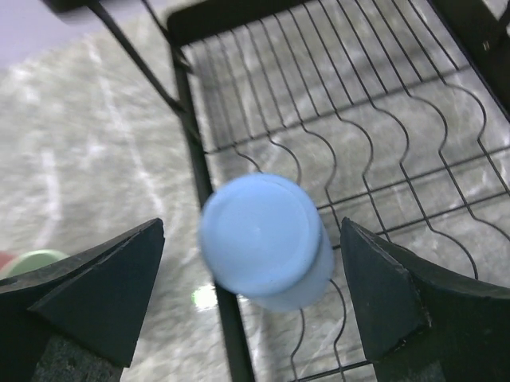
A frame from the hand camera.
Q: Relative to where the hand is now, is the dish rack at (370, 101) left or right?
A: Right
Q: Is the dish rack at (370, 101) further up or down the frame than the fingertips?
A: Up
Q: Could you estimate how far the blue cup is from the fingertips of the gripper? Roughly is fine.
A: ~1 centimeter
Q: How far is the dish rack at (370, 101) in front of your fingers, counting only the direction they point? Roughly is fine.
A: ~20 centimeters
